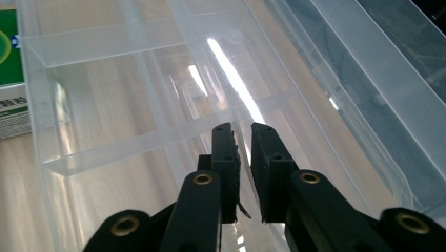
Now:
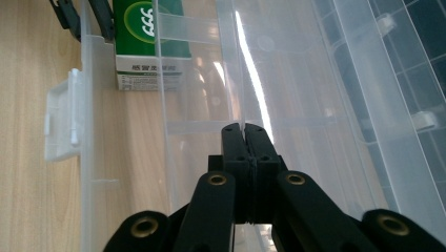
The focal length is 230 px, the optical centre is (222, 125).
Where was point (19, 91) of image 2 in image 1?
out of view
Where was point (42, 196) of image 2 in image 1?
out of view
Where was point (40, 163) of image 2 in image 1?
out of view
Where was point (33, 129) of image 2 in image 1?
out of view
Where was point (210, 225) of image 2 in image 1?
on the gripper
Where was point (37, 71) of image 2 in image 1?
out of view
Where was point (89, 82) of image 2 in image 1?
out of view
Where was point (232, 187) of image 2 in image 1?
on the gripper
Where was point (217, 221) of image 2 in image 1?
on the gripper
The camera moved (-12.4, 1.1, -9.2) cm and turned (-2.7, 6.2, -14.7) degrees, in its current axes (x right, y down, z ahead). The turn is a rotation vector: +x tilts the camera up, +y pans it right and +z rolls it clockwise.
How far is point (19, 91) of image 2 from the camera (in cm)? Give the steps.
In image 1: out of view, so can't triangulate
Estimated depth ≈ 24.8 cm
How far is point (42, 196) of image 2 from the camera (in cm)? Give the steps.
In image 1: out of view, so can't triangulate
Estimated depth ≈ 22.8 cm
